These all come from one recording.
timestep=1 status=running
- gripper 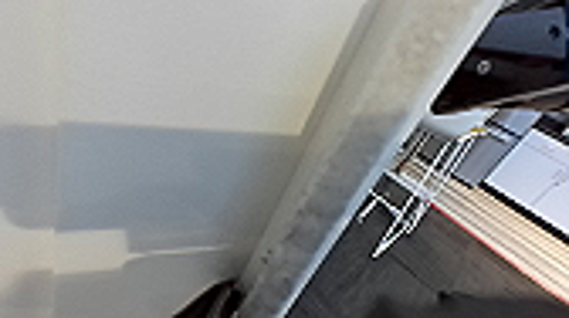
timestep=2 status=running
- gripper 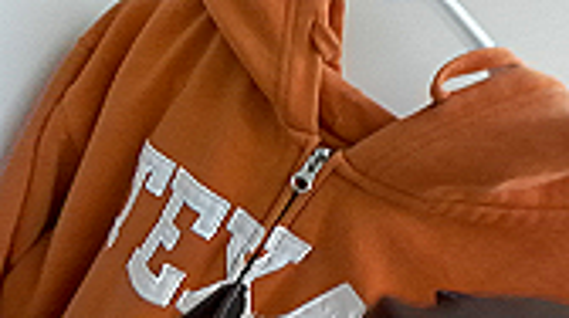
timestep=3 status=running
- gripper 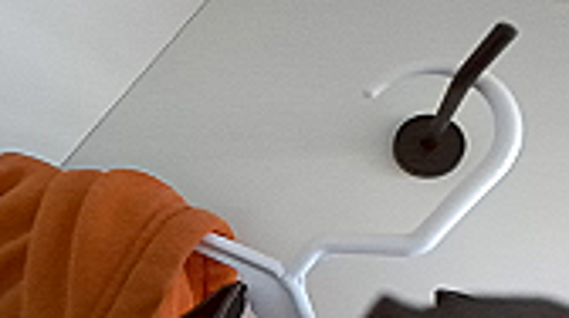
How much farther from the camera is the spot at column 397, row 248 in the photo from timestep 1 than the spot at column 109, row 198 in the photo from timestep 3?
1.86 m
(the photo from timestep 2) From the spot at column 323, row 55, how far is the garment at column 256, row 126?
0.06 m
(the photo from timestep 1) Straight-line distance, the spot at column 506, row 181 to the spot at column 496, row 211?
0.37 m
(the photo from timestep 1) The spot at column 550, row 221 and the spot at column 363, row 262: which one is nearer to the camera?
The spot at column 363, row 262
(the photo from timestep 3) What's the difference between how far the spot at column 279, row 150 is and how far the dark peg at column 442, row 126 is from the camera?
0.07 m
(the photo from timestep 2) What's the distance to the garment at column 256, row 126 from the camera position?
0.20 m
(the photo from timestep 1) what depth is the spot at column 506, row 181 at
3.22 m
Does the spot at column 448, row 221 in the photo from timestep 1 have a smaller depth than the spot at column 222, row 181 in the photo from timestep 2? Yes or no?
No
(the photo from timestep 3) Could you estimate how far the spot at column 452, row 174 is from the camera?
0.23 m
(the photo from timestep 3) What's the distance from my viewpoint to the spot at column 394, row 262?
0.23 m
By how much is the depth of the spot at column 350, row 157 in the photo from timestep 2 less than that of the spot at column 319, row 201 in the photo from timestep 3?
0.06 m
